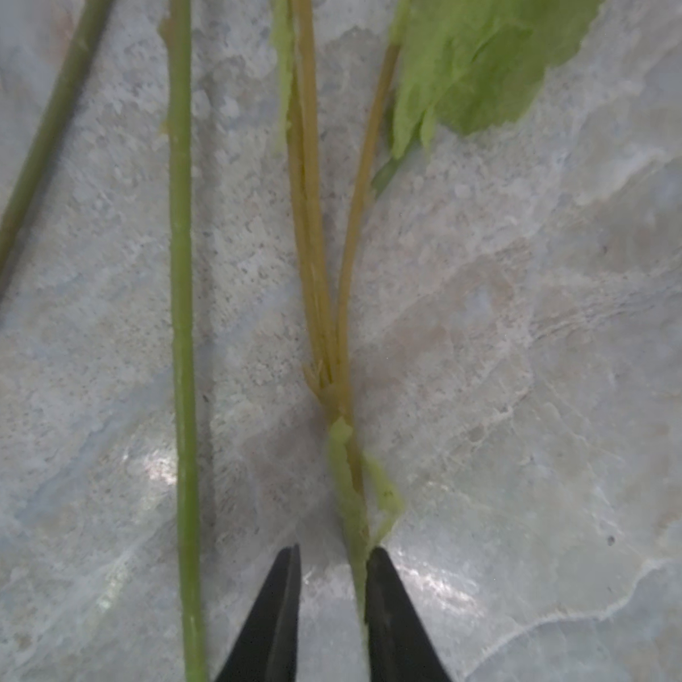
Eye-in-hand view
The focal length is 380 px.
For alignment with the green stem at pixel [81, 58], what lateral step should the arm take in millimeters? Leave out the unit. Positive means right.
-58
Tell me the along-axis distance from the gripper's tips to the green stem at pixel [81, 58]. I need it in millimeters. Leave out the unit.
49
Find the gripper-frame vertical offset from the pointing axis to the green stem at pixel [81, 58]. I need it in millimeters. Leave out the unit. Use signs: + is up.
105
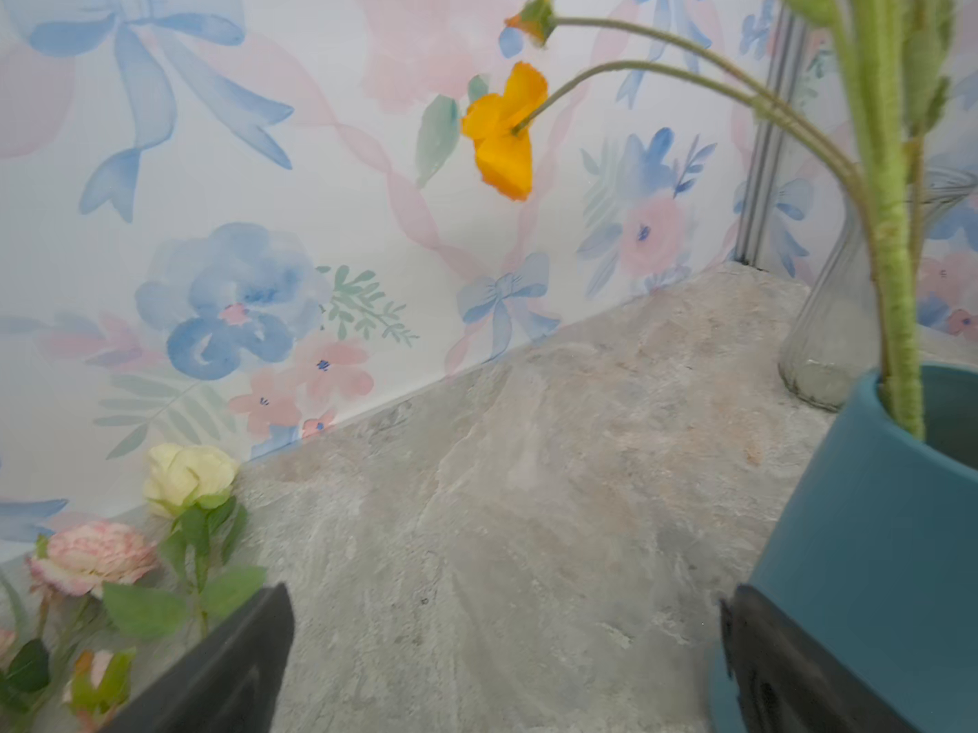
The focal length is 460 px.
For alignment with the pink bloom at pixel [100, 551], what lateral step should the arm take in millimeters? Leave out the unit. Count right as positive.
-289
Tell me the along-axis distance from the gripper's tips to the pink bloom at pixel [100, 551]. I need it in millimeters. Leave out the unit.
177
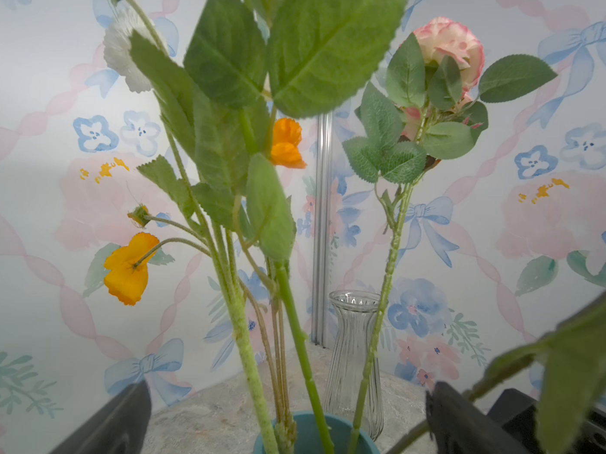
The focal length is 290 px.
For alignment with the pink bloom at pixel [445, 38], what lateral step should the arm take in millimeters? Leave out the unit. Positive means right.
131
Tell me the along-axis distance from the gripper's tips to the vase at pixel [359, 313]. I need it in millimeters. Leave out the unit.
290
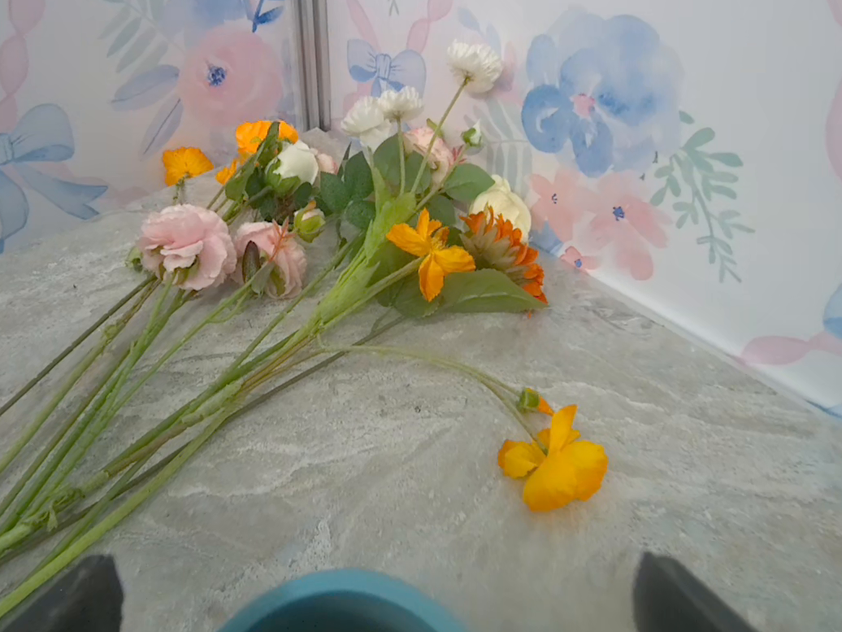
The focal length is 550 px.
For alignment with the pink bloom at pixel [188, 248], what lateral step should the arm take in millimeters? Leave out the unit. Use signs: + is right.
-147
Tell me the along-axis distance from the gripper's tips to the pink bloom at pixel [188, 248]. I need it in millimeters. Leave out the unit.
341
